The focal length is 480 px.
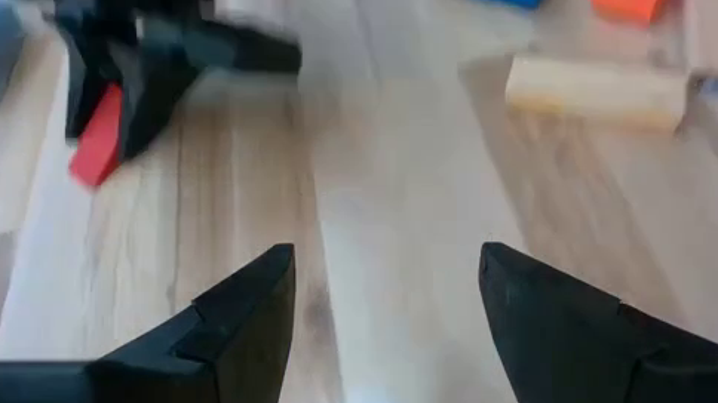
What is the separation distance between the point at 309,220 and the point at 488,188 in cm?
8.6

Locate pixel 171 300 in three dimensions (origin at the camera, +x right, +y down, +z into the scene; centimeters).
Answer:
(-9.0, 4.7, 22.9)

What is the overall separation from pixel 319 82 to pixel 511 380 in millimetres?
219

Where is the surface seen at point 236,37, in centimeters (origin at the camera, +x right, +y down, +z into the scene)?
(-5.7, -7.6, 21.7)

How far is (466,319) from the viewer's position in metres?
0.199

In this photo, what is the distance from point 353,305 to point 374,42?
16.1 centimetres

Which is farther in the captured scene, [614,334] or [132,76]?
[132,76]

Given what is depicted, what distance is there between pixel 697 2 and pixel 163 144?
0.957 feet

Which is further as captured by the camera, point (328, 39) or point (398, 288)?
point (328, 39)

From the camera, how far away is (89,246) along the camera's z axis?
0.832 feet

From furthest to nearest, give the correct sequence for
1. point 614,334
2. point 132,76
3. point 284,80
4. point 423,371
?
point 284,80, point 132,76, point 423,371, point 614,334

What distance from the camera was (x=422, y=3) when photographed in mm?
294

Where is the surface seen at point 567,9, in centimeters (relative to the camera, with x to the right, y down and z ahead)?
(11.7, -10.8, 26.9)

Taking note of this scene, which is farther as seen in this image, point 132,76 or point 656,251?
point 132,76

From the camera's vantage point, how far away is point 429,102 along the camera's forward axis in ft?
0.840

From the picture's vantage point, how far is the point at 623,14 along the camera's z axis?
0.823ft

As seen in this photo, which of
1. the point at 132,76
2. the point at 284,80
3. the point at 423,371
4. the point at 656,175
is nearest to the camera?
the point at 423,371

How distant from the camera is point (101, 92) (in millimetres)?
278

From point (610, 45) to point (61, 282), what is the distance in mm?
313

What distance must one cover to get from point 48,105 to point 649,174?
361mm

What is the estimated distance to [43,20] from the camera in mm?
374

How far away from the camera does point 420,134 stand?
24.7cm

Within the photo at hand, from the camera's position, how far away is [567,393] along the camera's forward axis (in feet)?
0.246
